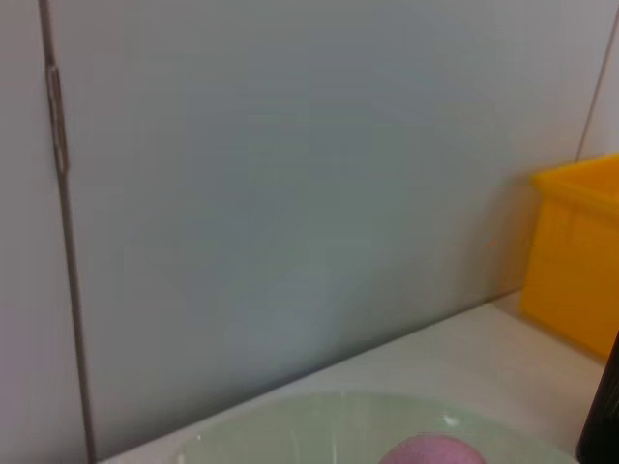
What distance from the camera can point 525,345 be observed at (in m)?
0.438

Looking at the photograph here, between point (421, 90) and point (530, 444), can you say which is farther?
point (421, 90)

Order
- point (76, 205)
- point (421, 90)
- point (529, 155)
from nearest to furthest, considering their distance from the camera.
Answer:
1. point (76, 205)
2. point (421, 90)
3. point (529, 155)

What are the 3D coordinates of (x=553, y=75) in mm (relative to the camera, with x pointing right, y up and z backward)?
(181, 115, -431)

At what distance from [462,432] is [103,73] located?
0.227m

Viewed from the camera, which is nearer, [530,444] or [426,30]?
[530,444]

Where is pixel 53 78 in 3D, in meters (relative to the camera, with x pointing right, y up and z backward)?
(-0.100, 0.063, -0.239)

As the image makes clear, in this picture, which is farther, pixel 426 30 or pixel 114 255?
pixel 426 30

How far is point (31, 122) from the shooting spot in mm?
240

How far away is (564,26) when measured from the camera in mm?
417

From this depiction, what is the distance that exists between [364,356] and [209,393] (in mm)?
114

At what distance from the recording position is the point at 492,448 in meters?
0.273

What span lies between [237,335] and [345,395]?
86 mm

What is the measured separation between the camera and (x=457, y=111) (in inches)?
15.11

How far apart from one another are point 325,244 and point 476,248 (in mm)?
154

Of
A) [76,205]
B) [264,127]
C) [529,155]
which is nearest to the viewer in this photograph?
[76,205]

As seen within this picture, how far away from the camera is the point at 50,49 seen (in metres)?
0.235

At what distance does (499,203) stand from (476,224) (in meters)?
0.026

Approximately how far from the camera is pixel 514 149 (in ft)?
1.433

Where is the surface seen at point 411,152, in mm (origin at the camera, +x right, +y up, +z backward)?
(69, 52, -373)

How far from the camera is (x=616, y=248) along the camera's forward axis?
397 millimetres

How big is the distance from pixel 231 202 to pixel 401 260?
0.491 feet

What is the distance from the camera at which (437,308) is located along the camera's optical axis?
0.456m
